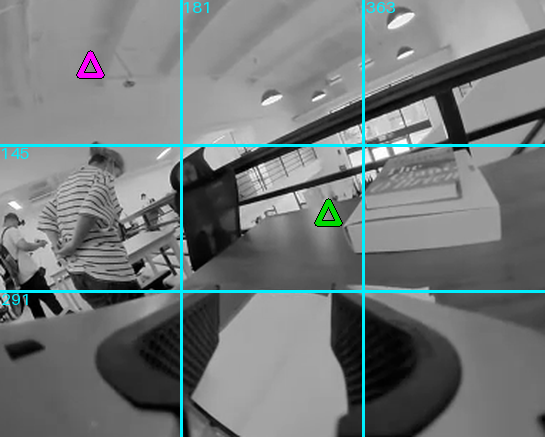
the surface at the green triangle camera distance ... 66 cm
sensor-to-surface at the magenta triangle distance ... 232 cm
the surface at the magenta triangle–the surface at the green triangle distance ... 428 cm
